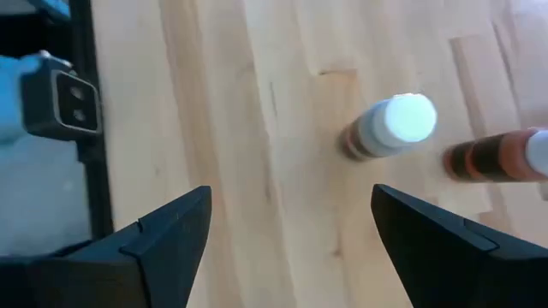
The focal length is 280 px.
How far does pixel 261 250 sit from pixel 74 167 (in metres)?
0.18

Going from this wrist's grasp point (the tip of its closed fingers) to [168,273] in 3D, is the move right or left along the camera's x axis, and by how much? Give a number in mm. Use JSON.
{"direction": "left", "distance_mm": 37}

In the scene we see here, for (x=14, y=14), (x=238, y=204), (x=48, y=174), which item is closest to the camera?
(x=238, y=204)

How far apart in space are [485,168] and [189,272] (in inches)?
8.03

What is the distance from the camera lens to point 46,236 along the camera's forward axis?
0.33 meters

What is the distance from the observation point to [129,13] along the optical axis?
0.26m

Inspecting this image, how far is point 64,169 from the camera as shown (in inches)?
9.98

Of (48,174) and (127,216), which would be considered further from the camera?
(48,174)

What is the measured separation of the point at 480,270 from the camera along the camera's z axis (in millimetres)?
59

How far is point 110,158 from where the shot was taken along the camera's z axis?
0.24 metres

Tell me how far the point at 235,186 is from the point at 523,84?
0.879ft

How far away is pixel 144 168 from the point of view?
0.786 ft

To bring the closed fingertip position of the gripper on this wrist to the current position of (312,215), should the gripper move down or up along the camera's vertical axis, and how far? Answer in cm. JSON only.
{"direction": "down", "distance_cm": 3.5}

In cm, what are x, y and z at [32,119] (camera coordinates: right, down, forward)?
(-16.8, -2.2, 19.2)

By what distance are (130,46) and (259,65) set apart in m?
0.12

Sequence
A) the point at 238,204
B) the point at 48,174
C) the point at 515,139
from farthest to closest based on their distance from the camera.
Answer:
the point at 48,174 > the point at 238,204 > the point at 515,139

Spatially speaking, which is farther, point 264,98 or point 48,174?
point 48,174

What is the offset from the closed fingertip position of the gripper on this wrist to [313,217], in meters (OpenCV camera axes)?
(0.024, 0.037, 0.124)

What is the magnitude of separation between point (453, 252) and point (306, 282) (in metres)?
0.18

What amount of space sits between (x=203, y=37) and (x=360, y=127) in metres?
0.17

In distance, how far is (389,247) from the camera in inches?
3.78

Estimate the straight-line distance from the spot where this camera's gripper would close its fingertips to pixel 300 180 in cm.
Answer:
12.8

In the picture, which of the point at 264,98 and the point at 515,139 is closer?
the point at 515,139

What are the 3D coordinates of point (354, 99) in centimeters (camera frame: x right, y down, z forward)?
(7.2, -4.5, 24.4)

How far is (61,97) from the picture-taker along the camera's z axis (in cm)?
19.9

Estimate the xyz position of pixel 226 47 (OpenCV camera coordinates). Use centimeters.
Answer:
(-4.1, -9.3, 25.1)

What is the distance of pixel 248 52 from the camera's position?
250 millimetres
